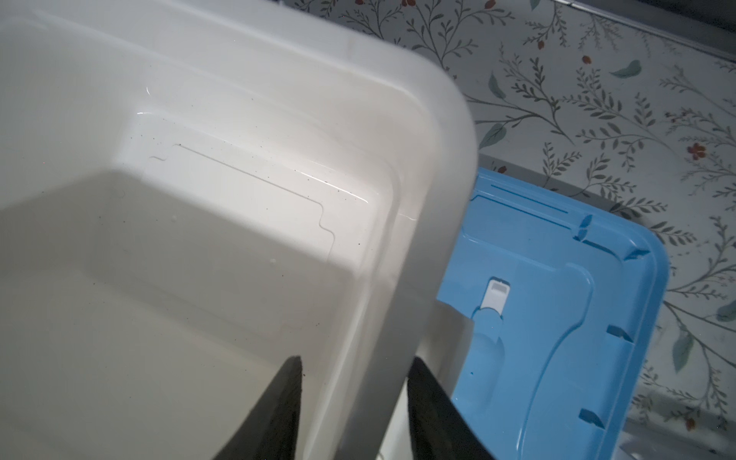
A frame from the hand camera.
(1) left or right to line up w/ the blue lid?
Solution: Right
(2) Report the distance the blue lid lies ahead of the fingertips along the gripper's heading. (Unit: inches)
Solution: Approximately 3.5 inches
